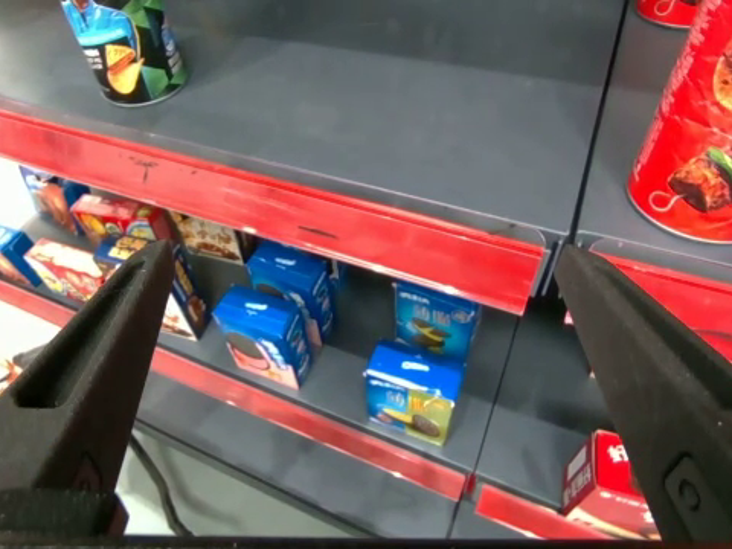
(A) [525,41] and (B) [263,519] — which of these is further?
(B) [263,519]

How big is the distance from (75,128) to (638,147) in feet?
1.25

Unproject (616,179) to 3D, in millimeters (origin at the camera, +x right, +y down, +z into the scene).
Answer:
(136, -52, 280)

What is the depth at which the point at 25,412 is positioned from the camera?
0.07 meters

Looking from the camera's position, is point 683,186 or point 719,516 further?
point 683,186

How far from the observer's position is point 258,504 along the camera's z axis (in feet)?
3.28

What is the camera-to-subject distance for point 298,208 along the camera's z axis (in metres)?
0.31

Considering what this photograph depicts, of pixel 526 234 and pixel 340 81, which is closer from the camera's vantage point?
pixel 526 234

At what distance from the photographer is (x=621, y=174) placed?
282mm

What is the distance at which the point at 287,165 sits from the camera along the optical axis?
0.31 meters

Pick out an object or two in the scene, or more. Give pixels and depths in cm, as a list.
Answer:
- blue boxes [420, 366]: 53.9 cm
- red shelf lip [304, 214]: 30.7 cm

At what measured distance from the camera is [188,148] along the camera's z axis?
329 millimetres

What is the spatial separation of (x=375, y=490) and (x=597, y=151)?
0.82 metres

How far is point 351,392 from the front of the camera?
651 millimetres

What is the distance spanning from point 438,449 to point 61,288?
1.979 ft

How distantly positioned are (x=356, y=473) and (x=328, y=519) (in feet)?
0.32

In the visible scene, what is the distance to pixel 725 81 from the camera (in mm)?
203

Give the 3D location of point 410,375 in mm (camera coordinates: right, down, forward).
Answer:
(47, 108, 533)
